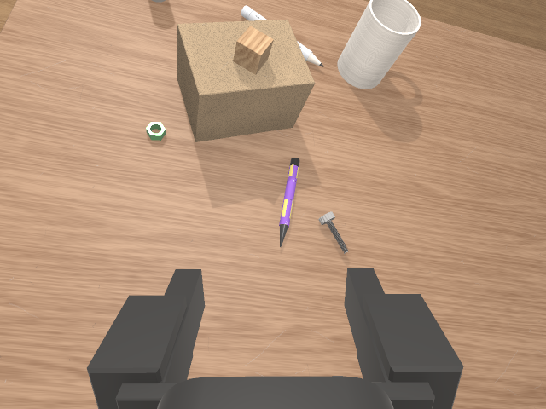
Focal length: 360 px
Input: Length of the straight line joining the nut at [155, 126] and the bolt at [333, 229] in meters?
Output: 0.246
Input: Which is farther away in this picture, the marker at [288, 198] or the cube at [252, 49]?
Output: marker
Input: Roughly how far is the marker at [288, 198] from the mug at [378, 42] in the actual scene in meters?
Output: 0.239
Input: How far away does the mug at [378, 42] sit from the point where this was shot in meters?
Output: 0.472
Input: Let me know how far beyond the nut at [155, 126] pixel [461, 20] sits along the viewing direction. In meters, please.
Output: 1.767
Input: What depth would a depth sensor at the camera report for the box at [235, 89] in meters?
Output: 0.379
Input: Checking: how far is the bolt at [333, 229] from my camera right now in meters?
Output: 0.431
